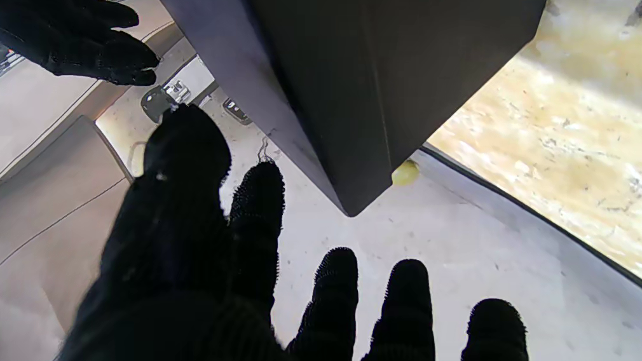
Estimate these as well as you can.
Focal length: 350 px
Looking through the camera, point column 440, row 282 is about 38 cm away.
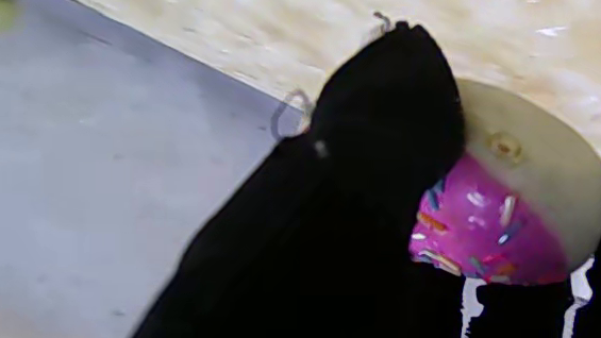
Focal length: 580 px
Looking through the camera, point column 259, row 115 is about 63 cm away.
